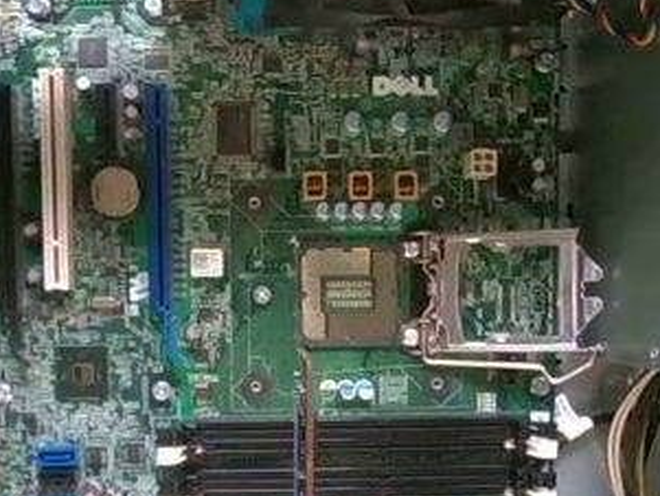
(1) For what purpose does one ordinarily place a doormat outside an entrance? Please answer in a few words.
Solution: Wiping dirt off shoes
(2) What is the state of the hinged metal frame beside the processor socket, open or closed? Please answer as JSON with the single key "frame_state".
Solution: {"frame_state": "open"}
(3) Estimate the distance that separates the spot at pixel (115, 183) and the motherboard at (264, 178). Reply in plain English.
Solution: The real-world distance between the spot at pixel (115, 183) and the motherboard at (264, 178) is approximately 6.0 centimeters.
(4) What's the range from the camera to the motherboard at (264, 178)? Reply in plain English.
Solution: The motherboard at (264, 178) sits 35.7 centimeters from the camera.
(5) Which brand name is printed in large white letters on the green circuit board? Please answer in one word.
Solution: Dell
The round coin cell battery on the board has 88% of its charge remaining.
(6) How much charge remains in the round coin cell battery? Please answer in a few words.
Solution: 88% of its charge
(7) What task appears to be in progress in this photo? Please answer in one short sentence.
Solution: The internal hardware of a computer appears to be undergoing assembly or servicing.
